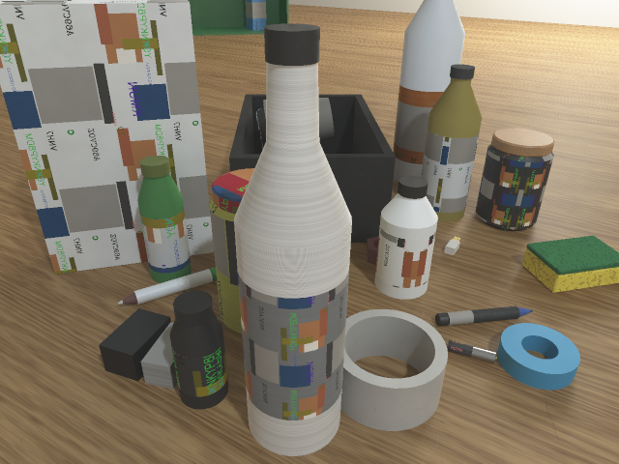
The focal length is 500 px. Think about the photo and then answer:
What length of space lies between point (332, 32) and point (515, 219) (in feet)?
6.28

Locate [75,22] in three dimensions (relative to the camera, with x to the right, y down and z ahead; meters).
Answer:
(-0.221, -0.198, 0.474)

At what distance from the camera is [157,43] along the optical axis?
0.50m

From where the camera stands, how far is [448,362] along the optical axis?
471mm

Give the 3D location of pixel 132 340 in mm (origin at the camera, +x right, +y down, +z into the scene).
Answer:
(-158, 97, 447)

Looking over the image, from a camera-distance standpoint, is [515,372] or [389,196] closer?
[515,372]

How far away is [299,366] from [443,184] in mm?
429

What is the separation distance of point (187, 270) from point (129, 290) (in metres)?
0.07

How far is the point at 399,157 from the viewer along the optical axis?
81.4cm

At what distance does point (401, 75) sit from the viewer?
768mm

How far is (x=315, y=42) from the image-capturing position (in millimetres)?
263

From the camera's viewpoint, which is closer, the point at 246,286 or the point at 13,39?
the point at 246,286

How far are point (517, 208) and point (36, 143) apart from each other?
58.5 cm

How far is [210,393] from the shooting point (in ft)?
1.36

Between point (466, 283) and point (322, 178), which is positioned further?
point (466, 283)

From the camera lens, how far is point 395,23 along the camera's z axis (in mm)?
2651

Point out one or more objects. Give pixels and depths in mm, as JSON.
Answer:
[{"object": "jar", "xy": [515, 179], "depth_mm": 652}, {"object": "marker", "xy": [480, 315], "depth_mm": 514}, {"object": "bottle", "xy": [162, 221], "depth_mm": 537}]

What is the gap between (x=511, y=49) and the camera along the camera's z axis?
6.504 feet
